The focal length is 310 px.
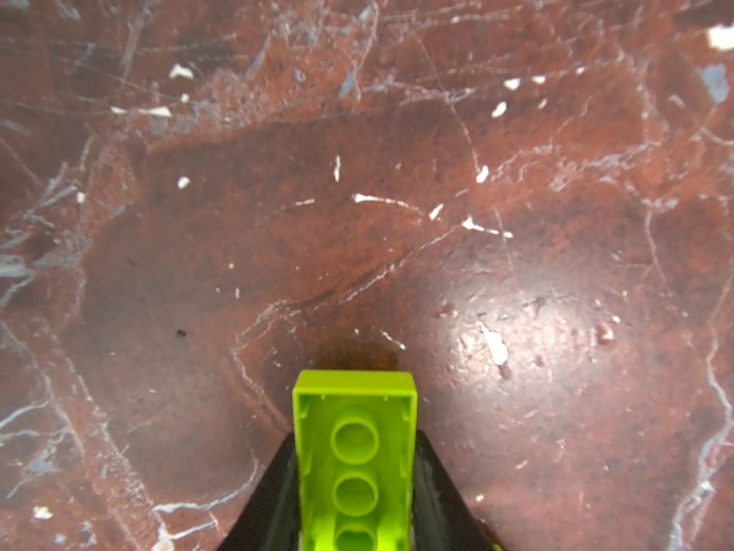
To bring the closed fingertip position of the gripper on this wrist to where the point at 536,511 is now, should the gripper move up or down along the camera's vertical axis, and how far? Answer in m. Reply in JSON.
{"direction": "down", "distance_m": 0.021}

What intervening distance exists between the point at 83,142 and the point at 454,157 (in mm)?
100

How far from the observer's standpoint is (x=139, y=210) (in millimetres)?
84

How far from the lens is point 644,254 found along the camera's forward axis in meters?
0.085

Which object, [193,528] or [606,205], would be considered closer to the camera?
[606,205]

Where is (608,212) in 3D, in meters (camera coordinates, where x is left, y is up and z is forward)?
(-0.063, 0.015, 0.083)

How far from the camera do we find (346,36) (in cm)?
7.6

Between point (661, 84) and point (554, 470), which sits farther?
point (554, 470)

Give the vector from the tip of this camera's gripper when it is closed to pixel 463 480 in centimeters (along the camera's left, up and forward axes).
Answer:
(-3.5, -1.1, 0.6)

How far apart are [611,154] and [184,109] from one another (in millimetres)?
111

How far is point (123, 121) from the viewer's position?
0.262ft

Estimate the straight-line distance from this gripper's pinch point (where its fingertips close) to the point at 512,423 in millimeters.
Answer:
50

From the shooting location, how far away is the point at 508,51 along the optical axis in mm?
76

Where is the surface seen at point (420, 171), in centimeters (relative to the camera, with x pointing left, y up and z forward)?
(-1.4, 2.5, 8.2)

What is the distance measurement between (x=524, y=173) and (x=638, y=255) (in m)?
0.038

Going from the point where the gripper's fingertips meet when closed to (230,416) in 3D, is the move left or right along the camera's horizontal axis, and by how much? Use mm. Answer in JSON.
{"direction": "left", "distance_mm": 39}

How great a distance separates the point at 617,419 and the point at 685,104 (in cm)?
8.1

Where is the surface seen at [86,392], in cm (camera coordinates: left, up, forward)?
(9.1, -3.5, 9.6)

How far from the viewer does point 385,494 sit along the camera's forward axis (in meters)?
0.086

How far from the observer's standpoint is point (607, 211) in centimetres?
8.3

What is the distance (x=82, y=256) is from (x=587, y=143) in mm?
142

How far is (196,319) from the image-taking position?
0.091 metres

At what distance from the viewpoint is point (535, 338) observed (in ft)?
0.297

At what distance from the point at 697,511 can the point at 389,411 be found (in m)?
0.106
